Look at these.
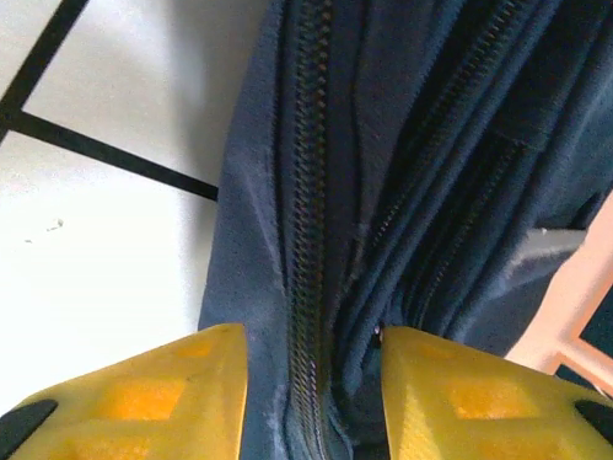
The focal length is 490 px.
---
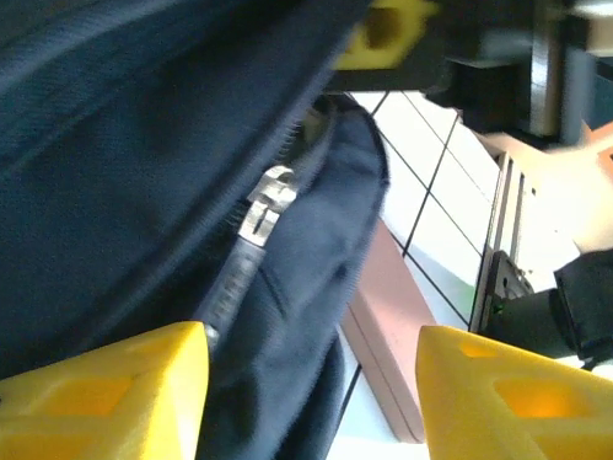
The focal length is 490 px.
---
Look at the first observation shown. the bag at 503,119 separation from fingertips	69 mm
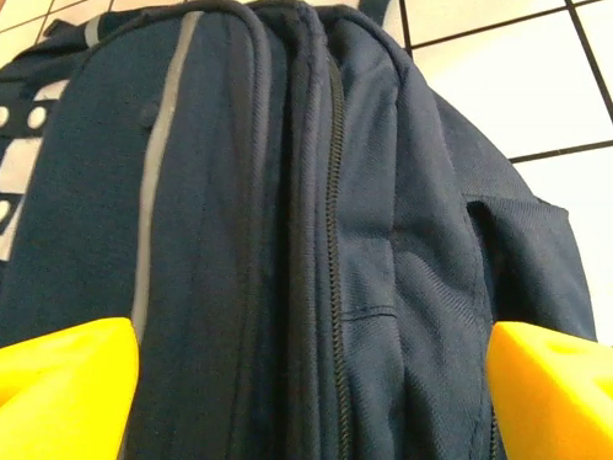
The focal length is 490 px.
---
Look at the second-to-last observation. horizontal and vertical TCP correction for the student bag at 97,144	left: 39 mm and up: 37 mm
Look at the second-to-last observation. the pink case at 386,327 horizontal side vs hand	right
